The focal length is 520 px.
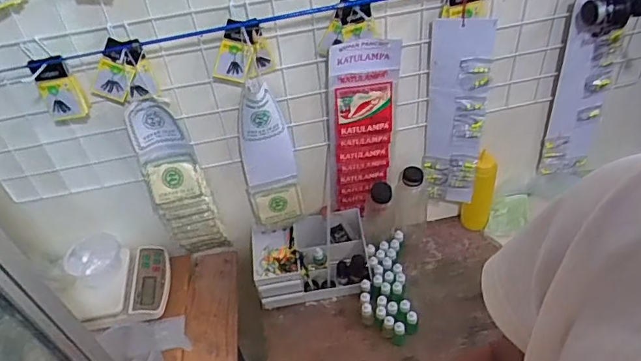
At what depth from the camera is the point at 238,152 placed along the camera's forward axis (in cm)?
92.2

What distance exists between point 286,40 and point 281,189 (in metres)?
0.295

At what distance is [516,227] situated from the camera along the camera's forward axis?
1.079m

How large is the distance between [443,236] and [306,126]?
413 mm

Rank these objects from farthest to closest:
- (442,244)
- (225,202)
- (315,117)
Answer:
1. (442,244)
2. (225,202)
3. (315,117)

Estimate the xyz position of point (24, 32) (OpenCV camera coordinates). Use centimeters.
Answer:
(-40.7, -20.4, 71.5)

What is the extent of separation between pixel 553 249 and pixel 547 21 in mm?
617

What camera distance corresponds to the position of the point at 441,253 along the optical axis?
1081 millimetres

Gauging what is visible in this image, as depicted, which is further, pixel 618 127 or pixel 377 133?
pixel 618 127

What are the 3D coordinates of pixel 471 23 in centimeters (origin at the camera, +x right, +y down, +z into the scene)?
(23.1, -24.0, 79.7)

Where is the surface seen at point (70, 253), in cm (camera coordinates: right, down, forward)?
(-47.1, 13.7, 97.9)

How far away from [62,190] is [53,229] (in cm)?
9.2

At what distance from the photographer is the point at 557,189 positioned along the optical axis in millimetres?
1084

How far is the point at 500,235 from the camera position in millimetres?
1083

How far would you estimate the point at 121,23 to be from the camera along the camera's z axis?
73.2 centimetres

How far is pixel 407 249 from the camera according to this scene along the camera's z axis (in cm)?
108.7

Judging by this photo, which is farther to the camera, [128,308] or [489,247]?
[489,247]

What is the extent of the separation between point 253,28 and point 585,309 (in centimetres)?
58.3

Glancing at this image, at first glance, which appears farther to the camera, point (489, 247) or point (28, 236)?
point (489, 247)

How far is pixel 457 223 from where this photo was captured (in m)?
1.132

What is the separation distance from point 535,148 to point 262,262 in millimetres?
585

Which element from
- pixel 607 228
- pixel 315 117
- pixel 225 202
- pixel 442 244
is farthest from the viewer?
pixel 442 244

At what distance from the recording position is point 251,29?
2.444ft
